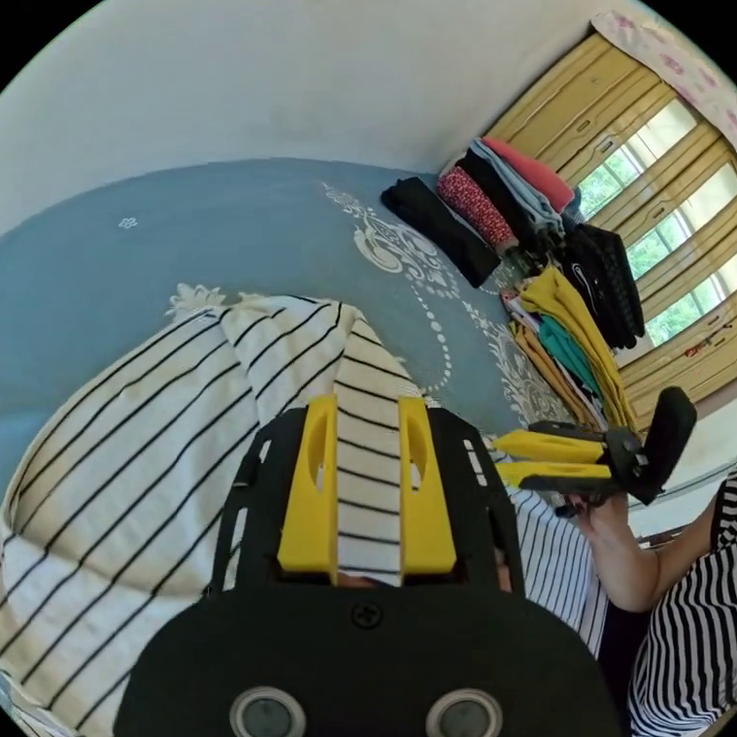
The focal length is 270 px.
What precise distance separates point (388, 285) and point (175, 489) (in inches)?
15.79

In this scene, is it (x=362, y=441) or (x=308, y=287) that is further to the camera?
(x=308, y=287)

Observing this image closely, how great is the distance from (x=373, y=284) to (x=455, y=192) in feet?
2.765

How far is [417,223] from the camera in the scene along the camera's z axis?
2.113ft

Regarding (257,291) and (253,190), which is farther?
(253,190)

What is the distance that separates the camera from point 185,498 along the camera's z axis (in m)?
0.159

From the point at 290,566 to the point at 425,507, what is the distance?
0.041m

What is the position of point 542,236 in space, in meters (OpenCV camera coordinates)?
(0.679, -0.548, 0.904)

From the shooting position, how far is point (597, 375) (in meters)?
0.516

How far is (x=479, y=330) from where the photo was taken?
52.3cm

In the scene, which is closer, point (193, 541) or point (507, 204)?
point (193, 541)

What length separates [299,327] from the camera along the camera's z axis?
28.7 centimetres

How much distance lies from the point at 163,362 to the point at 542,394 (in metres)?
0.665

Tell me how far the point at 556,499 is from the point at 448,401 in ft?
0.952

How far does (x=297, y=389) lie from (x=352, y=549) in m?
0.154

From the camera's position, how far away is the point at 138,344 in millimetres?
200

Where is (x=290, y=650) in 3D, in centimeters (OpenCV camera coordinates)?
(-1.5, 5.3, 3.2)

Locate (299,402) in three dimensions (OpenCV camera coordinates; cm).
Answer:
(-6.4, 3.0, 24.7)

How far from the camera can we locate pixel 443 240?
0.649 m

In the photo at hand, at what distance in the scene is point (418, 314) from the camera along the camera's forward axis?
0.442 metres

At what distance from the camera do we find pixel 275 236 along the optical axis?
1.220 ft

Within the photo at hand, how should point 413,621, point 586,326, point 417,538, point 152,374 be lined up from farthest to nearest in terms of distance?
point 586,326 > point 152,374 > point 417,538 > point 413,621

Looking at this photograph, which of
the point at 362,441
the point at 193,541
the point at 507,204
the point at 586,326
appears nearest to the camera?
the point at 193,541
